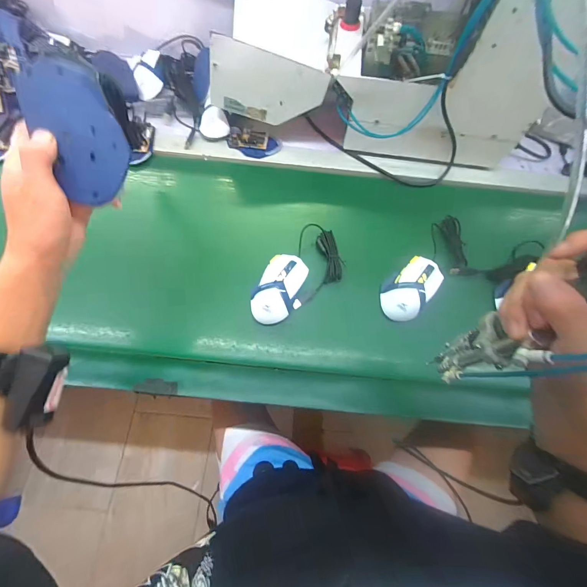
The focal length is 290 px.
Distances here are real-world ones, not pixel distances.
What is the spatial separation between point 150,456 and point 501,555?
3.638ft

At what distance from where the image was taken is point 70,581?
3.178 ft

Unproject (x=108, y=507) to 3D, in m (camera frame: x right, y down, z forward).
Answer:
(-0.663, 0.765, 1.047)

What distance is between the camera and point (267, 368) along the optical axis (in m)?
0.453

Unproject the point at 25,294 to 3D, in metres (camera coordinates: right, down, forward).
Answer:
(-0.238, 0.001, 0.260)

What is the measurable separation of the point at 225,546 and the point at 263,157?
2.291 feet

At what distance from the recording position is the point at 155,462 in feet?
3.499

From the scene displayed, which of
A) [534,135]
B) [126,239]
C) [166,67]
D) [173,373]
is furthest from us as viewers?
[534,135]

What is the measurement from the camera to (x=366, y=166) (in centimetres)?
63.9

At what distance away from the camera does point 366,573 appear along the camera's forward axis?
40.9 centimetres

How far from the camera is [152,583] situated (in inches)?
9.36

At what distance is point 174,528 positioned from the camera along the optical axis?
1.002 m

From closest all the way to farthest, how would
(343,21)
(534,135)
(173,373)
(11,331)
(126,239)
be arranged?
(11,331) < (173,373) < (126,239) < (343,21) < (534,135)

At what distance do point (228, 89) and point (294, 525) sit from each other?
0.764 m

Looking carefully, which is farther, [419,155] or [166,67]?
[166,67]

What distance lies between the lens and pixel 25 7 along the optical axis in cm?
65.7

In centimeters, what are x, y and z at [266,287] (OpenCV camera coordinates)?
(-4.2, -0.9, 46.1)

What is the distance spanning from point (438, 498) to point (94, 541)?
3.787 ft

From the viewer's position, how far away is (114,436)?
3.563 feet

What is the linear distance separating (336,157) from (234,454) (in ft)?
2.187

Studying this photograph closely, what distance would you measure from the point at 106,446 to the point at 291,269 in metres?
1.087

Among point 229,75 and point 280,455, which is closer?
point 229,75
